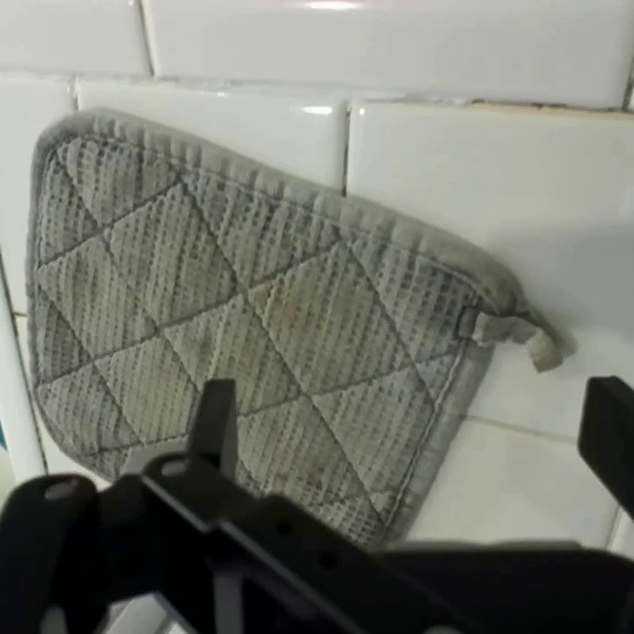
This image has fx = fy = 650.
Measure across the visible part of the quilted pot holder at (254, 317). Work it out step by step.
Physical span ≈ 20.3 cm
Edge pixels: (27, 260), (462, 423)
Apparent span = √((462 - 27)² + (423 - 260)²) = 465 px
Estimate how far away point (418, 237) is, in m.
0.213
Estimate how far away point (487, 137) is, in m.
0.198
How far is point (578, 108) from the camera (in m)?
0.185
